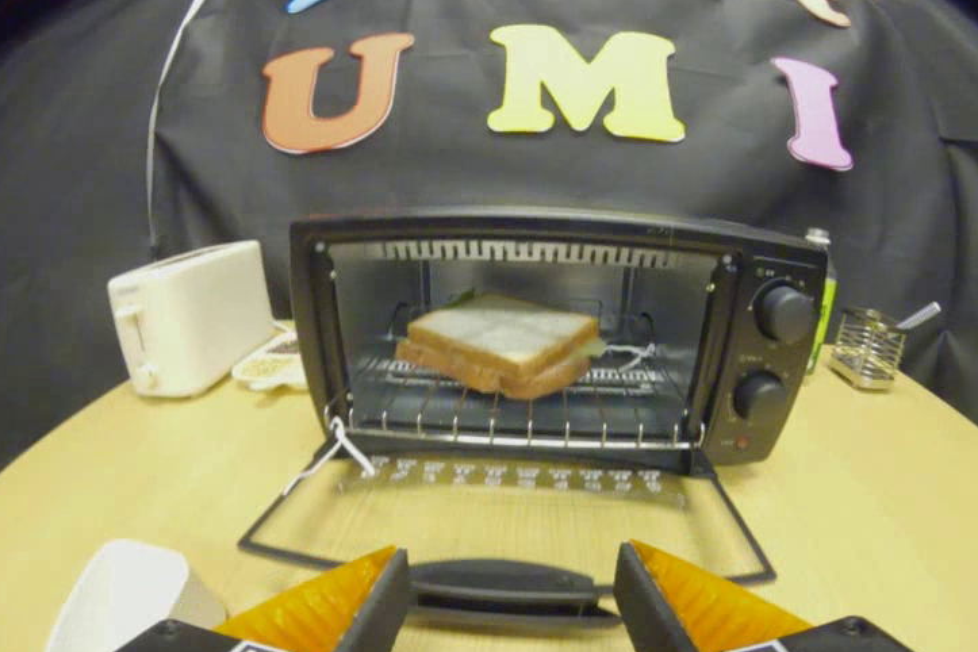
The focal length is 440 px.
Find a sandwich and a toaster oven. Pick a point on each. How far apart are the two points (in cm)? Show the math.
Sandwich: pixel (501, 346), depth: about 26.8 cm
Toaster oven: pixel (559, 336), depth: about 27.7 cm
Difference in the image plane: about 3.8 cm
Depth difference = 27.7 - 26.8 = 0.9 cm
Distance = sqrt(difference in the image plane^2 + depth difference^2) = sqrt(3.8^2 + 0.9^2) = 3.9 cm
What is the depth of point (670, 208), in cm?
66.2
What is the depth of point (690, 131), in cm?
60.2
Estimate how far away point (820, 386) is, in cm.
43.6
